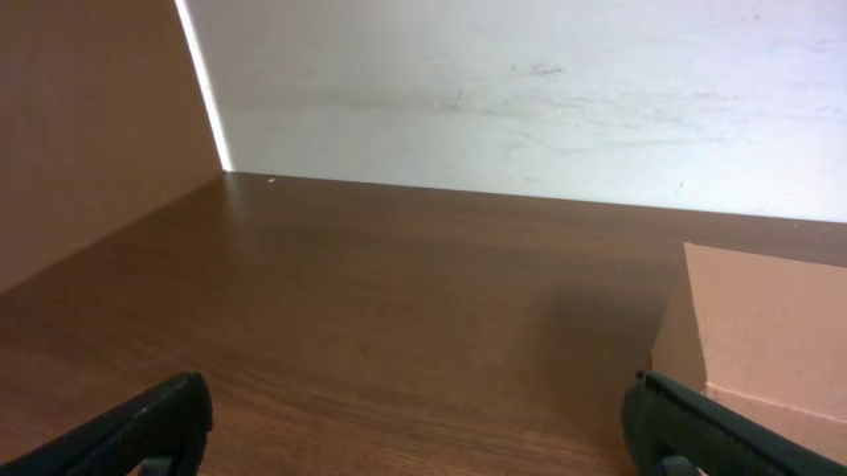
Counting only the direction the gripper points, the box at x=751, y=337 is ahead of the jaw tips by 3.8 in.
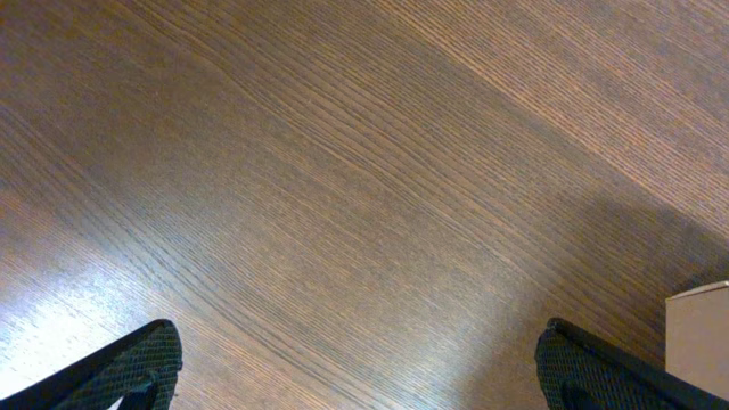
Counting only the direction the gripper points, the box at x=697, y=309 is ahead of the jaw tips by 4.6 in.
